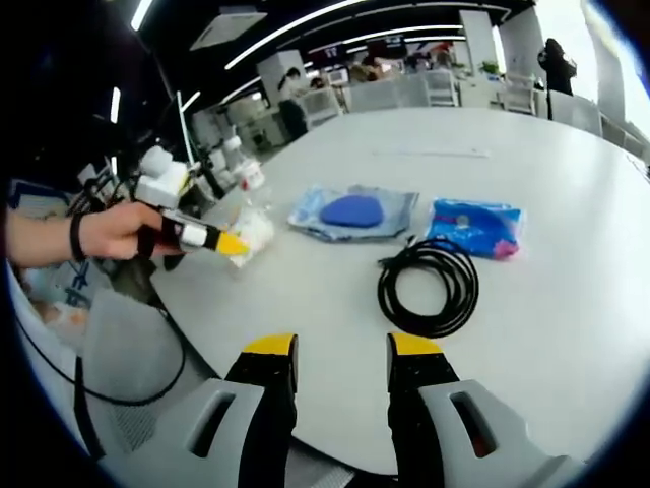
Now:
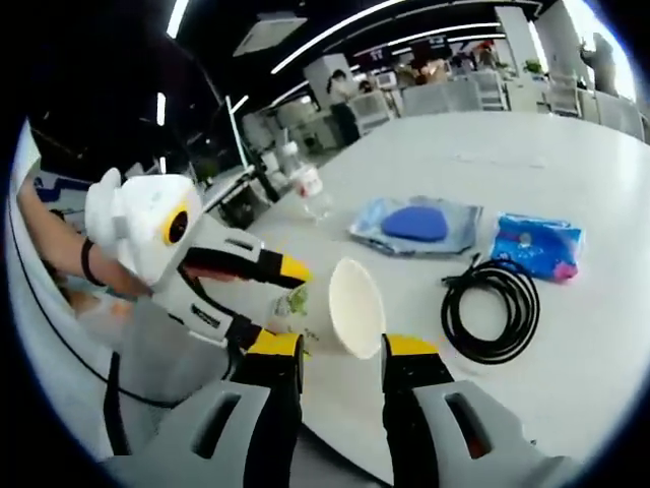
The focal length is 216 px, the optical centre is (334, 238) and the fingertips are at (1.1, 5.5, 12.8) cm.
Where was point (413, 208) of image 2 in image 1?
[351, 197]
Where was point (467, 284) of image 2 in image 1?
[402, 264]
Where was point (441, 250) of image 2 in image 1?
[377, 234]
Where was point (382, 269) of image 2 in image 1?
[320, 256]
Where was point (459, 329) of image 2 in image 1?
[397, 308]
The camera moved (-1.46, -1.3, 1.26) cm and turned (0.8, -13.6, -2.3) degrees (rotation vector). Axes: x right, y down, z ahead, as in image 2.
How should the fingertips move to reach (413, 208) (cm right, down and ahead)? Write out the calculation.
Same point in image 1: (351, 197)
Lens distortion: small
With the camera's turn undone = (351, 197) rotated by (-0.8, 13.6, 2.3) degrees = (406, 200)
Parallax in y = 200 − 208 = -8 px, too small to triangulate
Depth ≈ 34.1 cm
Right of the camera ≈ 13.2 cm
Down from the camera ≈ -5.0 cm
From the fingertips = (right, down, depth) − fingertips = (13.2, -5.0, 34.1) − (1.1, 5.5, 12.8) = (12.1, -10.5, 21.3) cm
If I closed now, would that point be between the fingertips? no
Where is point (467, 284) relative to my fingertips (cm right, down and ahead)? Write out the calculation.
Same point in image 1: (402, 264)
Lens distortion: too large to triangulate
Depth ≈ 19.7 cm
Right of the camera ≈ 14.3 cm
Down from the camera ≈ 4.9 cm
From the fingertips = (right, down, depth) − fingertips = (14.3, 4.9, 19.7) − (1.1, 5.5, 12.8) = (13.2, -0.6, 6.9) cm
If I closed now, would that point be between the fingertips? no
